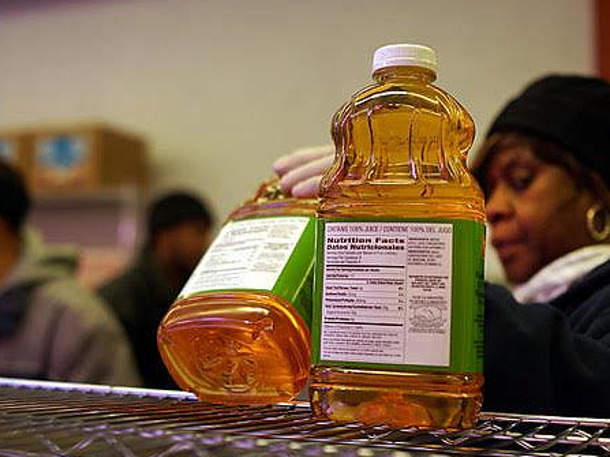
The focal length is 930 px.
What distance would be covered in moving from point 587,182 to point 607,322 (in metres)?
0.38

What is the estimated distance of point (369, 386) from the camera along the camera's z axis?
698mm

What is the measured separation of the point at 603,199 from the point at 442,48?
291 cm

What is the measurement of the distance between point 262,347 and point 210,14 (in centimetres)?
416

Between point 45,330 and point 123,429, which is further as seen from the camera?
point 45,330

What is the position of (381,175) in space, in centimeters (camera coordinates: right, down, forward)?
(7, -5, 82)

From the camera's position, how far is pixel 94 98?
496 cm

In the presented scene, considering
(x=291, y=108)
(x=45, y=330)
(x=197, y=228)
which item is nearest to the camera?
(x=45, y=330)

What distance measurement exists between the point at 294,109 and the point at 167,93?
74 centimetres

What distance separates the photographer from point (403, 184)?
2.57ft

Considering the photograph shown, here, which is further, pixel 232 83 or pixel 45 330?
pixel 232 83

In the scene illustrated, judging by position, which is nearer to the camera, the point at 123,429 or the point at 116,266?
the point at 123,429

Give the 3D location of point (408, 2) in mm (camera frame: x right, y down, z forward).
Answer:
(486, -1063, 4368)

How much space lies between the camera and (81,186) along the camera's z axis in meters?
4.45

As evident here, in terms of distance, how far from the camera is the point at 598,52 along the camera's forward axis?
3982 millimetres

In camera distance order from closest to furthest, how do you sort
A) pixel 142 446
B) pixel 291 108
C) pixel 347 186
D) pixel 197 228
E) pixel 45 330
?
pixel 142 446, pixel 347 186, pixel 45 330, pixel 197 228, pixel 291 108

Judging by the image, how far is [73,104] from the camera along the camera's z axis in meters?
5.00

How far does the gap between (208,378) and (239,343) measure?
0.08m

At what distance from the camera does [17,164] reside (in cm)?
456

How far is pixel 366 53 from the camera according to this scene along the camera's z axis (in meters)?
4.34

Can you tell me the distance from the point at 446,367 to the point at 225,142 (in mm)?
4079

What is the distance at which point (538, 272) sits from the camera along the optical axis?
4.81 ft

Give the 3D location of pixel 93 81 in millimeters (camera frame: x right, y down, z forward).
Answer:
(-1143, -796, 4974)
